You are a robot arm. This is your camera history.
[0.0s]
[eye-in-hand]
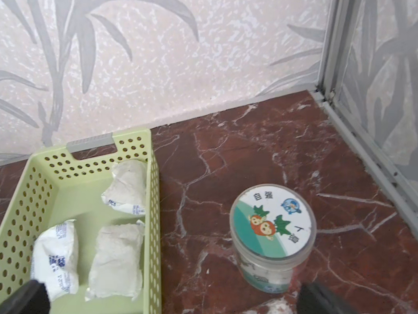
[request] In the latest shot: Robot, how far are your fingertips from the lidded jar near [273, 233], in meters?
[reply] 0.202 meters
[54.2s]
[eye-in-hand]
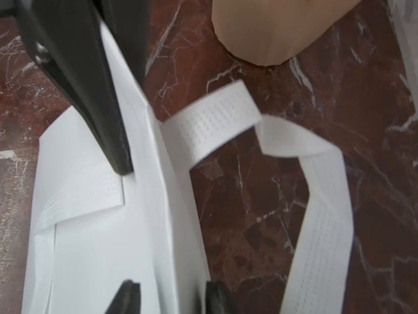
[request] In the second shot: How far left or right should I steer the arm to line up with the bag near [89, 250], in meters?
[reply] 0.053 meters to the left
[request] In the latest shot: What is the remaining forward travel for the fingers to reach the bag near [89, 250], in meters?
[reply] 0.057 meters
